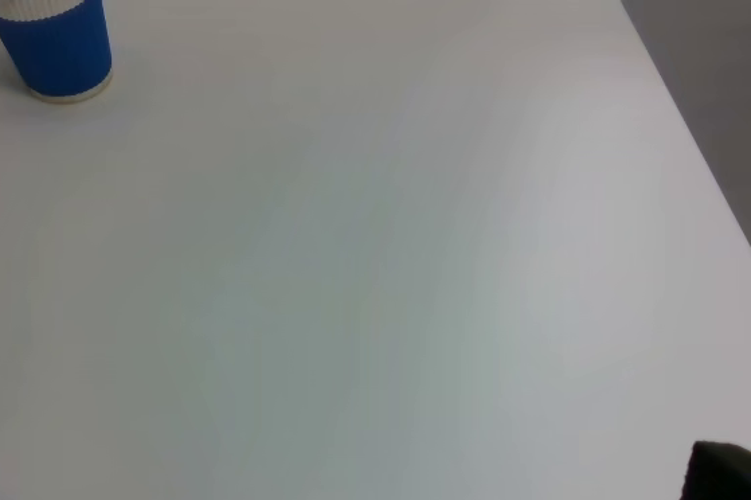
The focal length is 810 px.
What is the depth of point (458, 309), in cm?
39.7
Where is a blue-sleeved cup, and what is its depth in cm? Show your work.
Position in the image: (50, 47)
Endpoints: (7, 51), (110, 51)
Size in the image = 110 − 7 = 103 px
Real size ≈ 6.0 cm
Distance = focal length × real size / size in the image = 810 × 6.0 / 103 = 47.2 cm
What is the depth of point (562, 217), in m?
0.434
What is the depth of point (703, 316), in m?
0.388
